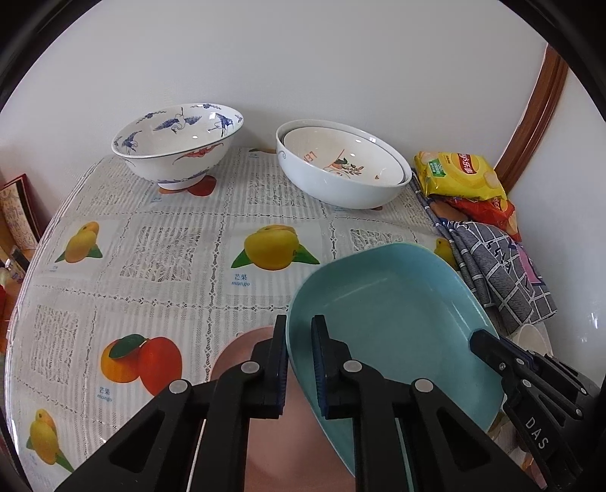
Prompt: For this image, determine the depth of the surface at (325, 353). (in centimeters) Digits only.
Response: 8.7

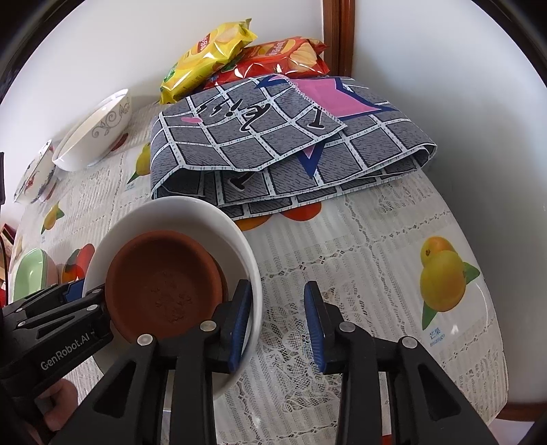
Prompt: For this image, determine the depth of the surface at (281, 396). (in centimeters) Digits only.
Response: 10.9

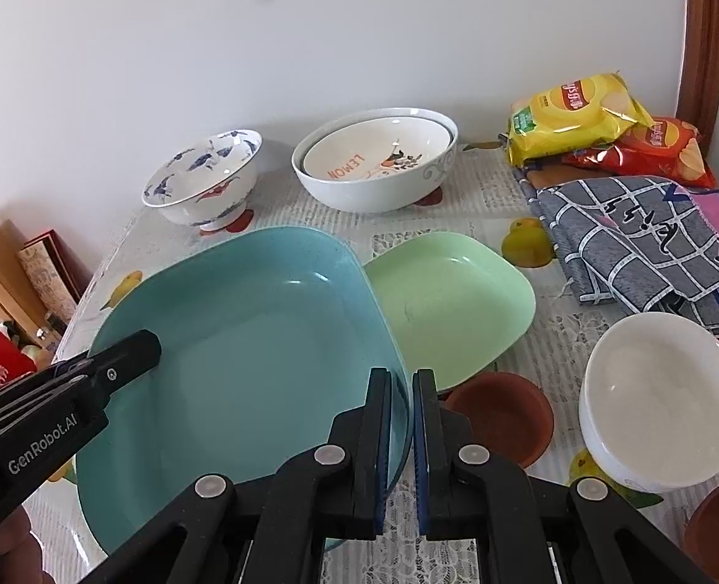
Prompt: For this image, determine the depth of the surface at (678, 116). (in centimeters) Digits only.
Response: 42.6

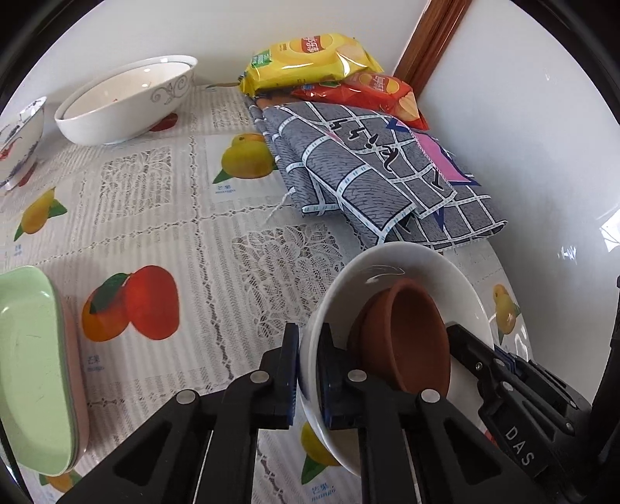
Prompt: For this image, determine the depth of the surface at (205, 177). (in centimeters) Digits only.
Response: 18.8

